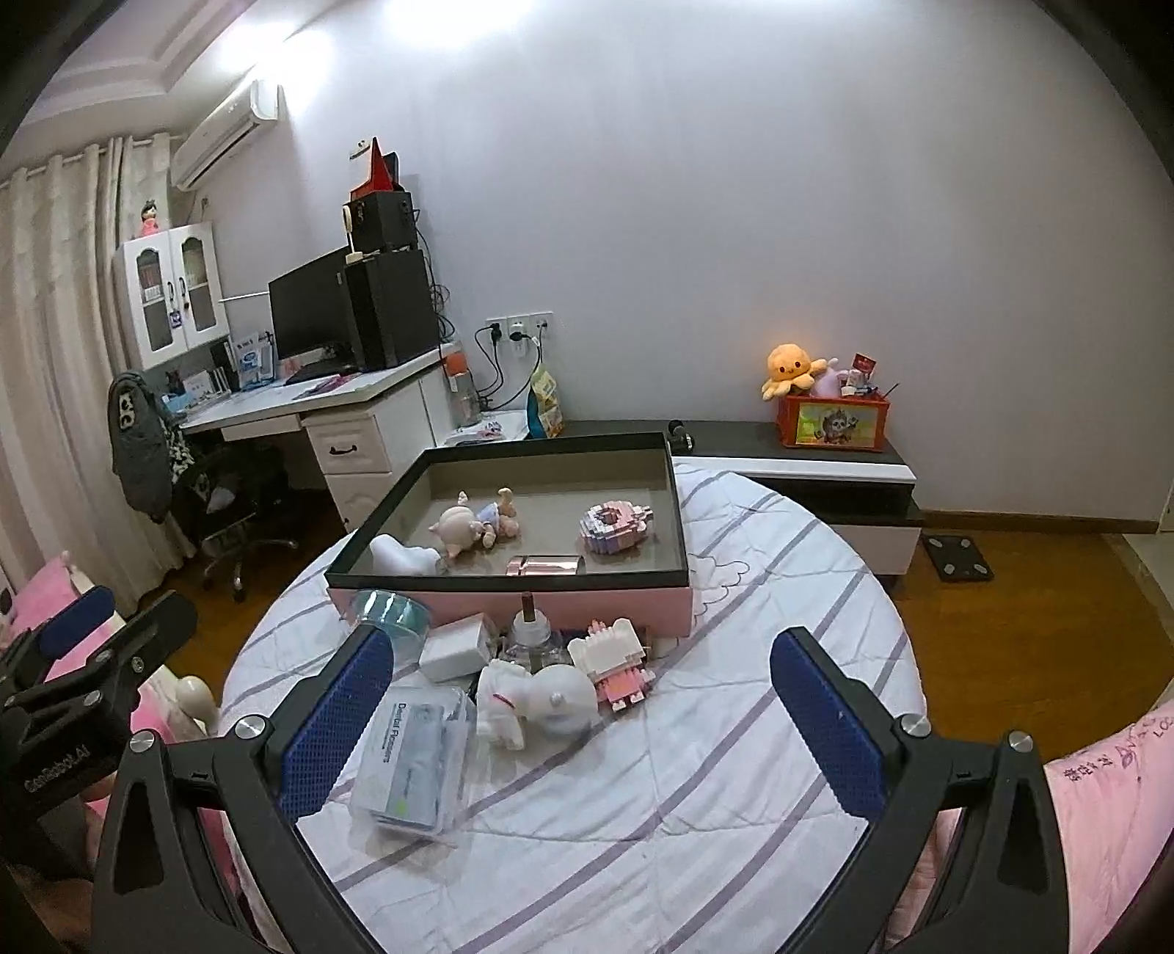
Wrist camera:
[INFO] Distance (the doll at (473, 525), the small bottle at (528, 632)): 162 mm
[INFO] sensor-to-doll distance: 396 mm
[INFO] closest to lens, the small bottle or the pink block model: the small bottle
[INFO] direct distance the orange plush at (796, 368)–the rose-gold case at (543, 567): 1116 mm
[INFO] viewer distance to the striped round table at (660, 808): 193 mm
[INFO] the striped round table distance from the low black-and-white cabinet at (829, 470): 1103 mm
